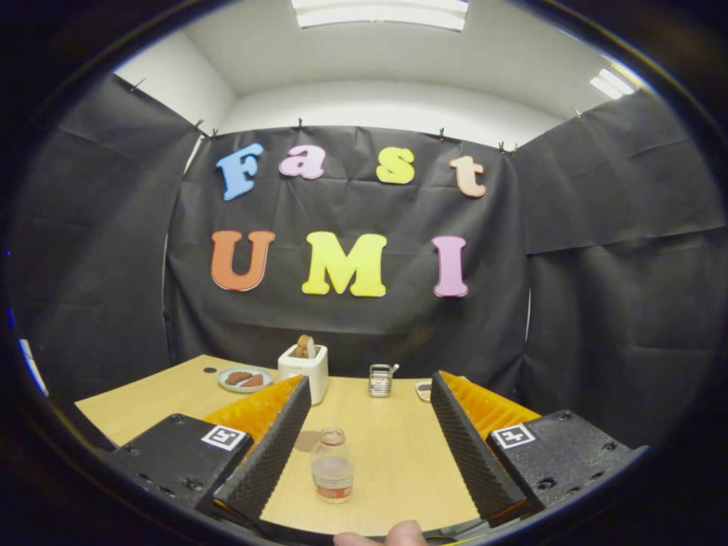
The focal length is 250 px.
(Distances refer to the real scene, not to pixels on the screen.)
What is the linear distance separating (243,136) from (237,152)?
15.4cm

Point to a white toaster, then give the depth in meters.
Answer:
[304, 369], 0.625 meters

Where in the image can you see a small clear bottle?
(332, 466)

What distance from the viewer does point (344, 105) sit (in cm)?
131.3

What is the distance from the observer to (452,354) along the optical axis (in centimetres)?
96.8

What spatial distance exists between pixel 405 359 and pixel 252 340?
673 mm

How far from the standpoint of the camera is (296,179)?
1134mm

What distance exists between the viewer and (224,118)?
135.2 cm

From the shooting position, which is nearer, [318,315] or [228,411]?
[228,411]

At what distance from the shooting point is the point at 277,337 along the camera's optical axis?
0.987m

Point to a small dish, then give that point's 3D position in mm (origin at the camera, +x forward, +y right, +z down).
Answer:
[423, 390], at (719, 196, 445)

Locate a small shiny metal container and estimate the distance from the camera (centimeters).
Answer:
[380, 380], 73.0 centimeters

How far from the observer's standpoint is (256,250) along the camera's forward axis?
42.21 inches

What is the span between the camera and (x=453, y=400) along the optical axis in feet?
0.345

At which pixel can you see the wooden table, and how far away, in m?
(400, 455), 0.395 m

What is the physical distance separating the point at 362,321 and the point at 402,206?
619 millimetres

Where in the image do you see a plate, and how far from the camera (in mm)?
[243,378], 738 mm

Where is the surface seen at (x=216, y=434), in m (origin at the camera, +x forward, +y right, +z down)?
(0.060, -0.055, 0.067)

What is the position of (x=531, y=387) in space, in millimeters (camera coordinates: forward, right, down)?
(821, 763, 591)

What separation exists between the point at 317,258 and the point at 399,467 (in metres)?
0.918

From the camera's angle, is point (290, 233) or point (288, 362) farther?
point (290, 233)

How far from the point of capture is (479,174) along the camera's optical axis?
112.0 centimetres

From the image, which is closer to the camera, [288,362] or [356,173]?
[288,362]
